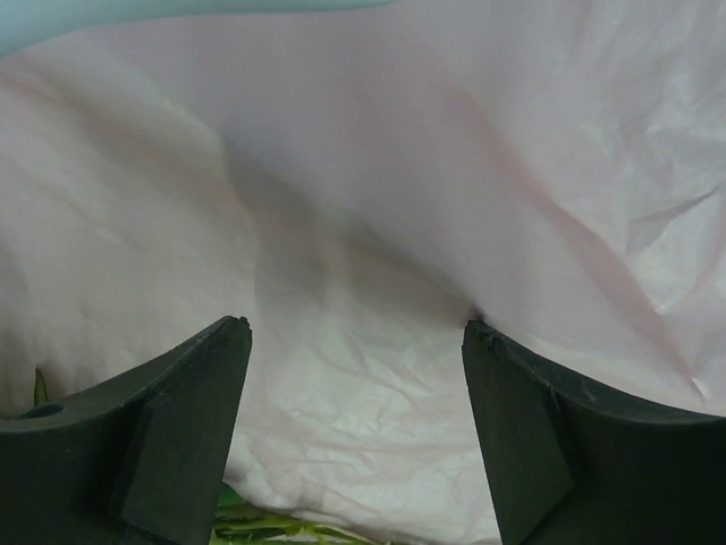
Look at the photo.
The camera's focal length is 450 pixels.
Pixel [514, 447] nearer to the lens than pixel [470, 281]? Write 1 for yes and 0 for no. -> 1
Find the distance between pixel [470, 281] and pixel [87, 360]. Use a full sentence. -> Measured in 3D, the distance from pixel [470, 281] to pixel [87, 360] is 6.1 inches.
Could you estimate how far pixel [217, 256] is from the camera? Use a full sentence. -> The depth of pixel [217, 256] is 6.3 inches.
In this picture, how far from the camera is pixel [347, 101]? Use a full sentence. -> The camera sees pixel [347, 101] at a depth of 5.6 inches.
How far does the camera sit from pixel [66, 243]? Use a full sentence. -> The range from the camera to pixel [66, 243] is 6.3 inches.
How long would a straight line from pixel [347, 101] to pixel [302, 343] be? Use a full sentence. -> Pixel [347, 101] and pixel [302, 343] sit about 3.6 inches from each other.
